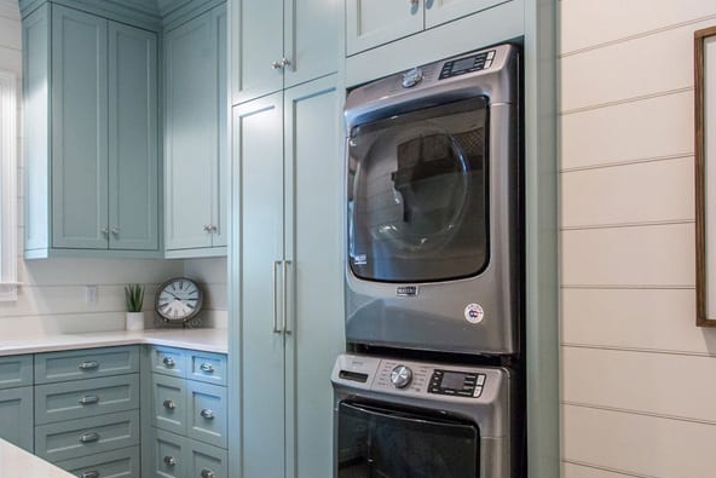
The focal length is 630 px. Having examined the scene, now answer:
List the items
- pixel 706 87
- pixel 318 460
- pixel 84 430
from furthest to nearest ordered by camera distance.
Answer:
1. pixel 84 430
2. pixel 318 460
3. pixel 706 87

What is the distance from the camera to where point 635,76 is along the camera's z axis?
176 cm

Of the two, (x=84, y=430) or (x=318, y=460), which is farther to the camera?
(x=84, y=430)

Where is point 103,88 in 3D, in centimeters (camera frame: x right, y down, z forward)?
(-147, -86, 361)

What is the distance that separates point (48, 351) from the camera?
10.1ft

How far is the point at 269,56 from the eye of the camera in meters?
2.73

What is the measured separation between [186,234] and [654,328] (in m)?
2.66

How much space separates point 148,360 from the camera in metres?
3.46

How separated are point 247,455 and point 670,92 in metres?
2.16

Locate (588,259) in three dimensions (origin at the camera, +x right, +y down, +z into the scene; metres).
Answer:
(0.66, 0.06, 1.82)

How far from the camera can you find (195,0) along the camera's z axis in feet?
11.8

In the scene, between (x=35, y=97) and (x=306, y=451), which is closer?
(x=306, y=451)

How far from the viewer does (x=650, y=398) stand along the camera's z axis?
1692 mm

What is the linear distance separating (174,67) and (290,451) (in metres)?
2.41

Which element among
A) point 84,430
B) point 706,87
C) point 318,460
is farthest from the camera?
point 84,430

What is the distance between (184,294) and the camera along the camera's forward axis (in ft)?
13.0

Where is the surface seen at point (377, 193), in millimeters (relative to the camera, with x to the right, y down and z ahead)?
(62, -147, 2077)

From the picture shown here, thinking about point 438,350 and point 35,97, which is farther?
point 35,97

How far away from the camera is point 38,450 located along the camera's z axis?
118 inches

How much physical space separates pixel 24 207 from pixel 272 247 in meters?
1.85

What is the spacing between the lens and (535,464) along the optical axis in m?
1.75

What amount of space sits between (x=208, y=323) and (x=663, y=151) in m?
2.98

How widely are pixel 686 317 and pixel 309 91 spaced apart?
159cm
